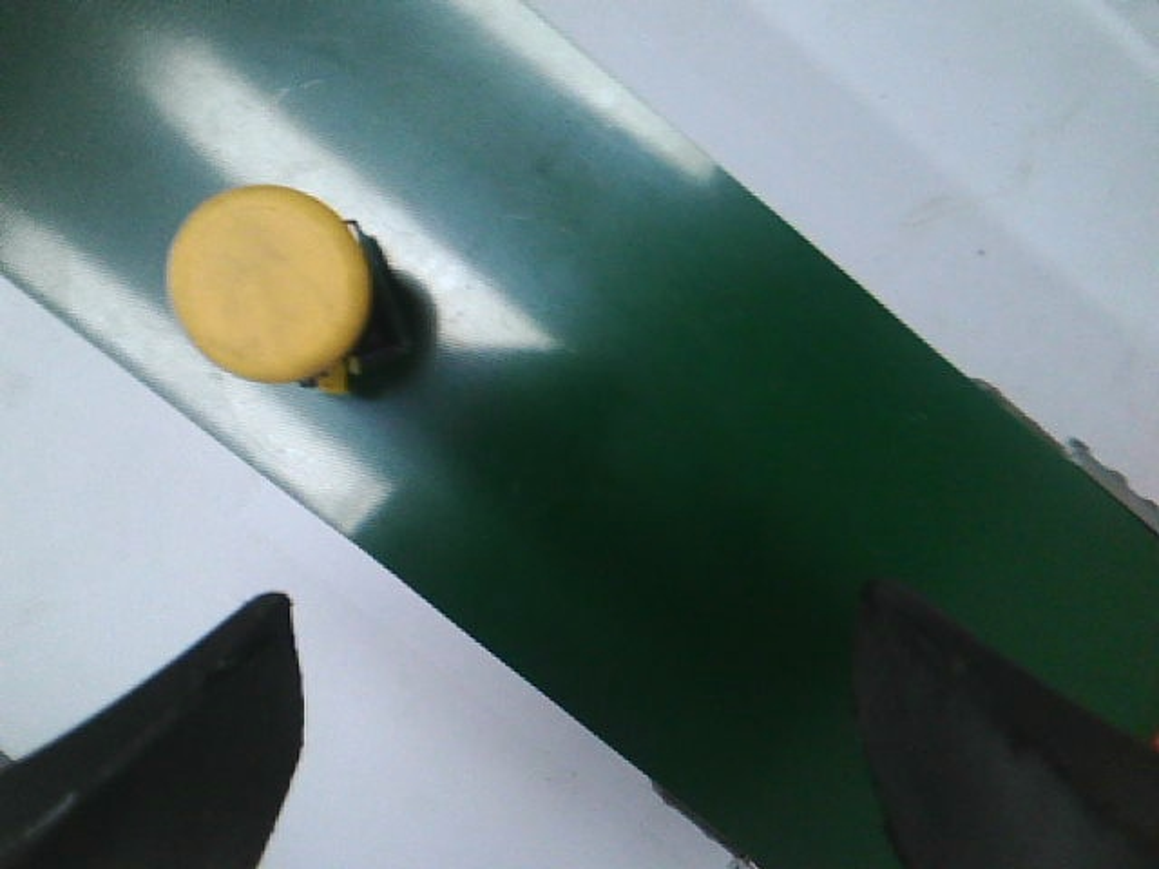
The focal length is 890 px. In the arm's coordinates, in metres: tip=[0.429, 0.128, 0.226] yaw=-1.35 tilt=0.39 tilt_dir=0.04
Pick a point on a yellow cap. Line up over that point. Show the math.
Yellow cap: at (267, 267)
Going straight down, the gripper lands at: (558, 539)
Error right in the image ≈ -0.057 m
Error up in the image ≈ 0.063 m
Image right, in the arm's axes = (cos(yaw), sin(yaw)) = (cos(-1.35), sin(-1.35)) = (0.219, -0.976)
Image up, in the arm's axes = (-sin(yaw), cos(yaw)) = (0.976, 0.219)
Move = error right × image right + error up × image up = -0.057 × (0.219, -0.976) + 0.063 × (0.976, 0.219) = (0.049, 0.069) m
Goal = tip + move = (0.429, 0.128) + (0.049, 0.069) = (0.478, 0.197) m
Distance to move = √(0.049² + 0.069²) = 0.085 m
Already lined up (within 0.02 m)? 0.085 ≥ 0.02, so no
